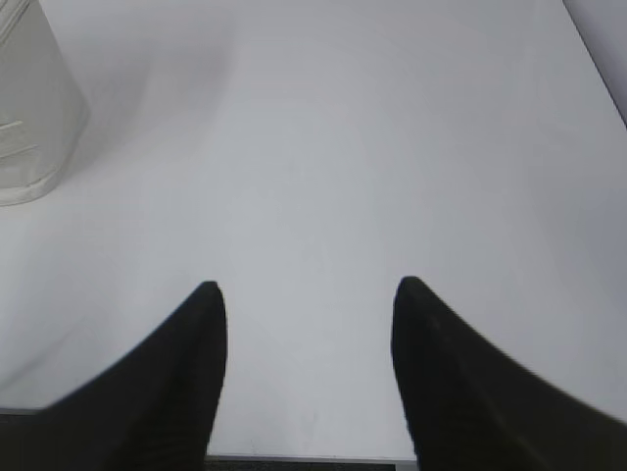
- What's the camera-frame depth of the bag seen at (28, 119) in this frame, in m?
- 0.35 m
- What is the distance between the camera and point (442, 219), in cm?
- 38 cm
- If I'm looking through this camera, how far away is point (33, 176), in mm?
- 386 mm
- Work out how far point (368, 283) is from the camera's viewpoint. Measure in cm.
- 35 cm
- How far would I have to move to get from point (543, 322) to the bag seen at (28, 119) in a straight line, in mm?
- 392 mm
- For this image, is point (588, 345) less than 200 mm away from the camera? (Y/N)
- N
